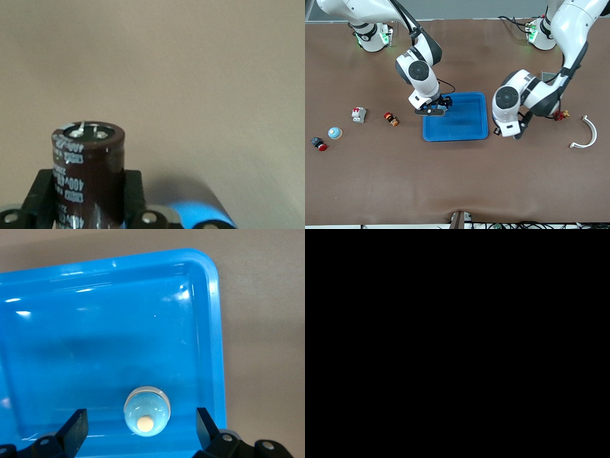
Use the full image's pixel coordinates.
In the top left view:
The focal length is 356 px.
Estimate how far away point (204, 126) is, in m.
0.28
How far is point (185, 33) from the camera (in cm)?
27.5
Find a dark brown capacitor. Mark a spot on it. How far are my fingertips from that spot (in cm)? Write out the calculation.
Where the fingertips would meet: pixel (88, 203), depth ≈ 16.4 cm
Dark brown capacitor: pixel (87, 186), depth ≈ 13.2 cm
Ahead = object depth - fingertip depth = 13.2 - 16.4 = -3.2 cm
Right of the fingertips ≈ 0.2 cm
Down from the fingertips ≈ -1.8 cm
Straight-line distance = sqrt(ahead^2 + right^2 + down^2) = sqrt((-3.2)^2 + 0.2^2 + (-1.8)^2) = 3.7 cm
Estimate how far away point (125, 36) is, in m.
0.28
